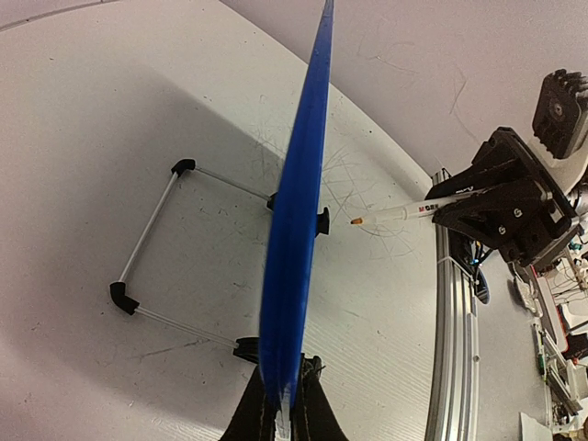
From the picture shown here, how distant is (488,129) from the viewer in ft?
1.984

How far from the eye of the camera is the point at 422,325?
1.232ft

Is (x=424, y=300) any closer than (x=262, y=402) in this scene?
No

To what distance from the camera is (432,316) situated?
15.70 inches

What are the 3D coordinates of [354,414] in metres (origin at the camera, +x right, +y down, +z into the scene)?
(0.064, 0.188, 0.250)

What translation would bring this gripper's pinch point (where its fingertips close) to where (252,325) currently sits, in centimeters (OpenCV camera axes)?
(-2.9, 4.0, 15.5)

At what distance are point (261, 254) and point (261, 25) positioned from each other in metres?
0.597

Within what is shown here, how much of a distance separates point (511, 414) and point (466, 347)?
209mm

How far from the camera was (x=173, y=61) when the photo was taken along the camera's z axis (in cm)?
38.1

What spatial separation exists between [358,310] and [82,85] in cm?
39.3

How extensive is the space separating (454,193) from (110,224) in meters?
0.259

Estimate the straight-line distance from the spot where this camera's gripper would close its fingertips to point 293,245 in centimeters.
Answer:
6.3

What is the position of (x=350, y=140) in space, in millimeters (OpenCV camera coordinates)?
(114, -133, 538)

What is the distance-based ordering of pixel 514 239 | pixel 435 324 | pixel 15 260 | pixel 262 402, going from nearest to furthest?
pixel 262 402 < pixel 15 260 < pixel 514 239 < pixel 435 324

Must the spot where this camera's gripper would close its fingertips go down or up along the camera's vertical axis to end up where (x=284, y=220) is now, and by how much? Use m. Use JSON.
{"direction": "up", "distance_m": 0.051}

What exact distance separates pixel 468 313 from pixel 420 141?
1.383ft

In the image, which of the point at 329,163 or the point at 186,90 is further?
the point at 329,163

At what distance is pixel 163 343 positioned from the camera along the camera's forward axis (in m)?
0.201

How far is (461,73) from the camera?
55.6 centimetres

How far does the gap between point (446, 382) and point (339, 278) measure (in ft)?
0.673

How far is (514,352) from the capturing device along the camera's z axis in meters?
0.496

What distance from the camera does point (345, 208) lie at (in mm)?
416

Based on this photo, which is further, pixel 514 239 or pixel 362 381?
pixel 362 381

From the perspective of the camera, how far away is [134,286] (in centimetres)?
21.1

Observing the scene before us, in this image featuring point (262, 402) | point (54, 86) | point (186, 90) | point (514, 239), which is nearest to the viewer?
point (262, 402)

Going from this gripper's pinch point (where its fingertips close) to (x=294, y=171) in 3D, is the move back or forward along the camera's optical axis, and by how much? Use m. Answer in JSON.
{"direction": "back", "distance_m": 0.039}

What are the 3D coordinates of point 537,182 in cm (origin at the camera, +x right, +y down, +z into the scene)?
(17.7, -2.3, 17.0)
